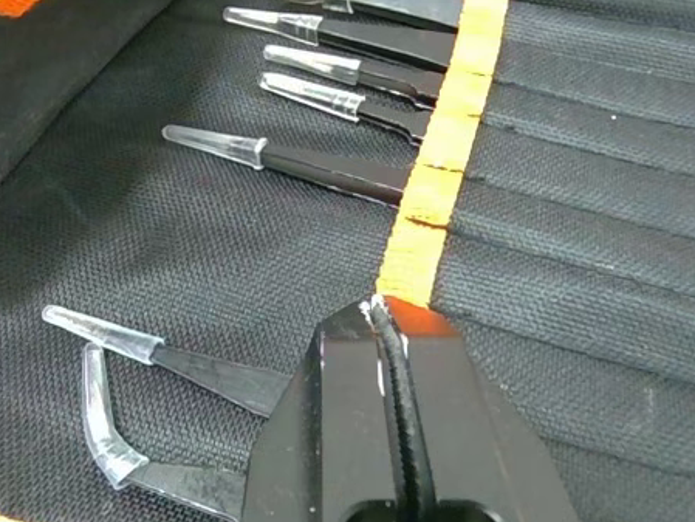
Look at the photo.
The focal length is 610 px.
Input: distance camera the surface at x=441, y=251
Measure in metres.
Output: Depth: 0.111 m.
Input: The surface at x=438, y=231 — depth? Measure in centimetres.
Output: That's 11.3 cm.
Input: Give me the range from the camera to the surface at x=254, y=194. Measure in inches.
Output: Its depth is about 4.7 in.
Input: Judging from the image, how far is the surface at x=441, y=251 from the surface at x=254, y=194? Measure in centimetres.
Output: That's roughly 3.7 cm.
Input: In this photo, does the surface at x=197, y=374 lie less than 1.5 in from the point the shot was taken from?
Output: no
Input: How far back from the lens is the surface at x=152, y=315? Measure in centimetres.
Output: 10.3 cm from the camera.
